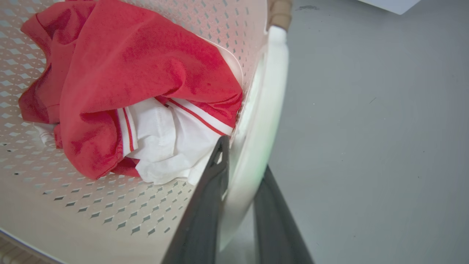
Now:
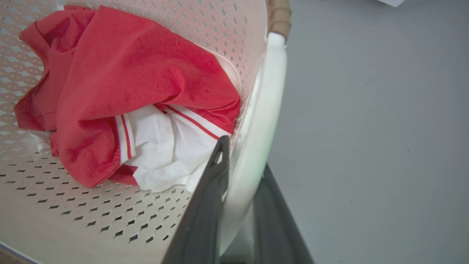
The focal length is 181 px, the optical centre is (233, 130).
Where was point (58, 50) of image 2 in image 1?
[60, 42]
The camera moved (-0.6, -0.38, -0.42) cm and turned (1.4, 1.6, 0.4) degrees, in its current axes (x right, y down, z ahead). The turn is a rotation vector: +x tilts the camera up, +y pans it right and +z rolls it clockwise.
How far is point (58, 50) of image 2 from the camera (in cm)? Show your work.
Same point in image 1: (60, 42)
Lens distortion: too large to triangulate
Depth ≈ 23.3 cm
